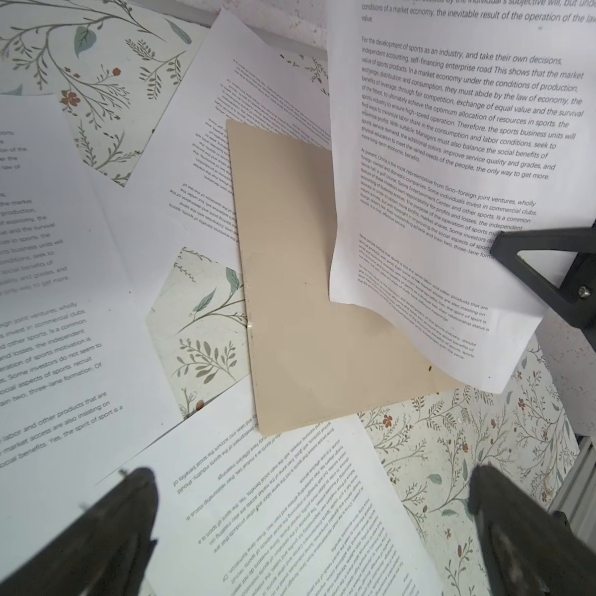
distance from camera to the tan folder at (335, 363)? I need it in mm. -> Roughly 353 millimetres.
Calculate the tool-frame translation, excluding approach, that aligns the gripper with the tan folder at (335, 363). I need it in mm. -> Move the gripper 18 millimetres to the right and 131 millimetres down.
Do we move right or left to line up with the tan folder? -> Right, no doubt.
